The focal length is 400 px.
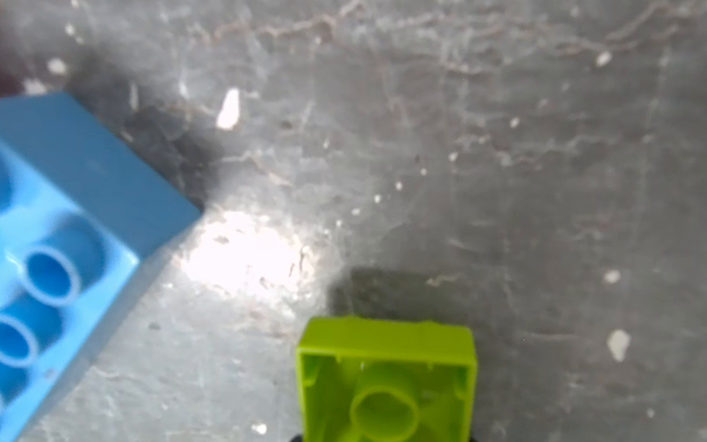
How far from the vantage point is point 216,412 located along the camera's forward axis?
0.10 meters

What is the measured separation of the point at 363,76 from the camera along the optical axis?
6.7 centimetres

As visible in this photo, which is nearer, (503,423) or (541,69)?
(541,69)

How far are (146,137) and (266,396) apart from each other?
5.9 cm

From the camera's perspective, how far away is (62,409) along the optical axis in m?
0.11

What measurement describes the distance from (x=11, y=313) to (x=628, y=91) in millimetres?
103

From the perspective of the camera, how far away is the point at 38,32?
0.07 meters

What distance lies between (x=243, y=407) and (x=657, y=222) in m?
0.10

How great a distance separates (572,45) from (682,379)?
6.7cm

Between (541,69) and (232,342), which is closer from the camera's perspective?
(541,69)

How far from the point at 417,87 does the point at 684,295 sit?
61 millimetres

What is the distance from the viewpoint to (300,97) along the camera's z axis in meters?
0.07

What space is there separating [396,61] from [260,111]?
0.03 meters

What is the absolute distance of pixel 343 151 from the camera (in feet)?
0.24

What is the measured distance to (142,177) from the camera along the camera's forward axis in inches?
2.99

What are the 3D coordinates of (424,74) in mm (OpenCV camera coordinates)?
(12, -22, 65)

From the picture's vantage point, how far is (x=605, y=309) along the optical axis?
7.4 cm

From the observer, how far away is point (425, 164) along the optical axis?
0.231 feet

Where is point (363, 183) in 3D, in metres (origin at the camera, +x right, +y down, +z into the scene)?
(0.002, -0.006, 0.074)

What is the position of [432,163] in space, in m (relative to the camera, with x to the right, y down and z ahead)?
(0.014, -0.009, 0.070)

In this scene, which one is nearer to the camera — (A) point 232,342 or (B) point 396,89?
(B) point 396,89
